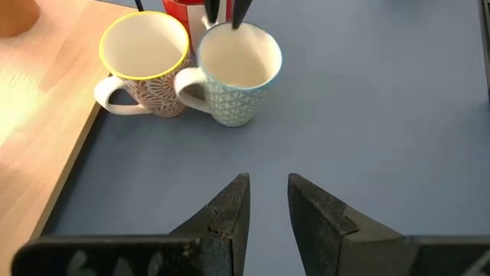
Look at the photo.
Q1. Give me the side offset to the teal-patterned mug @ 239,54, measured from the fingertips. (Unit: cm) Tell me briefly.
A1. Estimate: 1.9 cm left.

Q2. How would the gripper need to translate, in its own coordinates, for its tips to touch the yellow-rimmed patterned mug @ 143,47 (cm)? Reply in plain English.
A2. 12.4 cm left, 5.9 cm up and 19.2 cm forward in the hand's frame.

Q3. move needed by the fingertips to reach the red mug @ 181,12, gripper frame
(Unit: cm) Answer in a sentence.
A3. Move the gripper 8.6 cm left, 9.7 cm up and 21.8 cm forward.

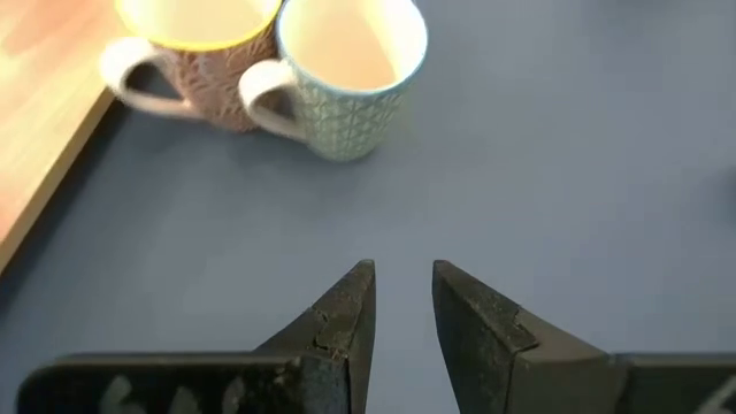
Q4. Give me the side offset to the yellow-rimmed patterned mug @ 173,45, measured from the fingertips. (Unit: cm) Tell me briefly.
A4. Estimate: 11.4 cm left.

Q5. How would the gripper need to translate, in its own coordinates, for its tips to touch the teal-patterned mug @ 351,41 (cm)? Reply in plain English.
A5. 2.4 cm left, 7.6 cm up and 17.1 cm forward in the hand's frame.

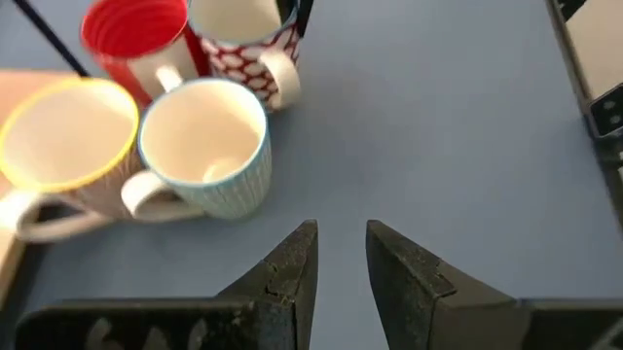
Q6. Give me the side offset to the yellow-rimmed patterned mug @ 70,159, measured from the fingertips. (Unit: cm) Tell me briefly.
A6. Estimate: 18.8 cm left.

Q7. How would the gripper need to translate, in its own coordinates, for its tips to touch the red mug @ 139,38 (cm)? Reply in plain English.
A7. 16.5 cm left, 7.7 cm up and 20.4 cm forward in the hand's frame.

